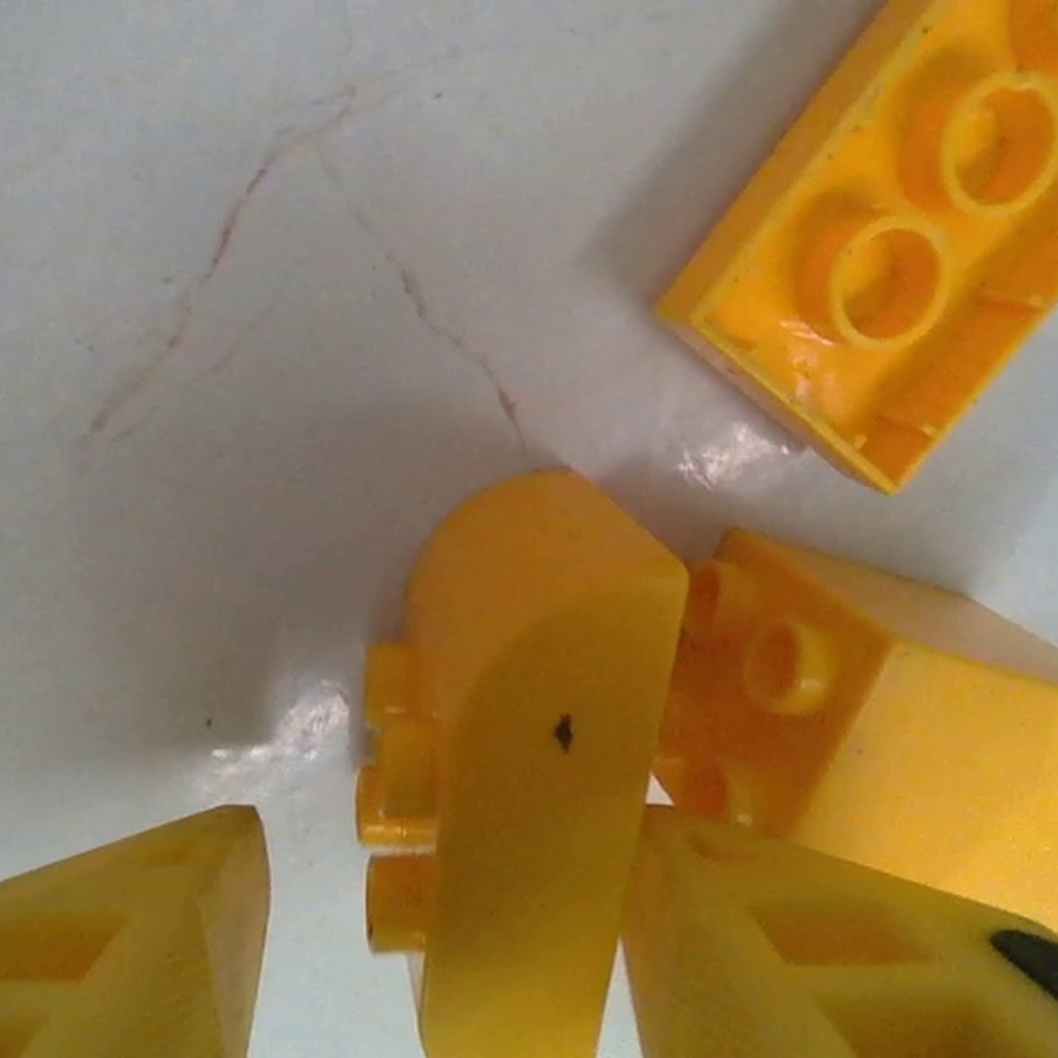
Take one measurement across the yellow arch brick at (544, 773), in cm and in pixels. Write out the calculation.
Real size ≈ 2.5 cm
Edge pixels: (378, 740), (644, 793)
Apparent size = √((644 - 378)² + (793 - 740)²) = 271 px
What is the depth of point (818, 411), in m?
0.09
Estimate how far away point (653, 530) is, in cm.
10.4
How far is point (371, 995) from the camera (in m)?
0.12
